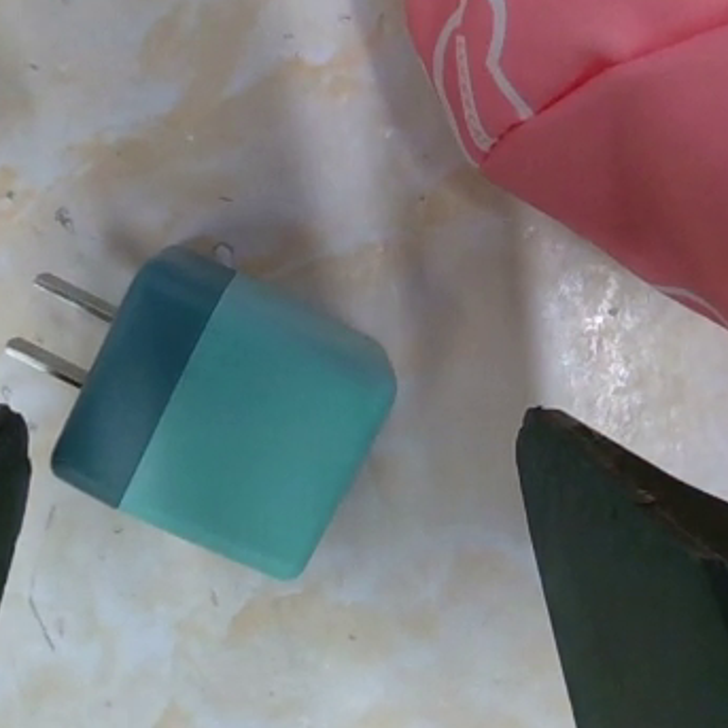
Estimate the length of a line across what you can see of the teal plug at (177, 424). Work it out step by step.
Real size ≈ 4.2 cm
Edge pixels: (136, 517), (244, 277)
Size in the image = √((244 − 136)² + (517 − 277)²) = 263 px
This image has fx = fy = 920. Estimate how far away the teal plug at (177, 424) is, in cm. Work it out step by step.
Distance = focal length × real size ÷ size in the image = 920 × 4.2 ÷ 263 = 14.7 cm
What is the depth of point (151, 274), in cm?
14.3
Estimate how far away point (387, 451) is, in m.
0.17
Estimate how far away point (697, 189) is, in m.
0.09
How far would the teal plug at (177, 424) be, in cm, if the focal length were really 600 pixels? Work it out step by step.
Distance = focal length × real size ÷ size in the image = 600 × 4.2 ÷ 263 = 9.6 cm
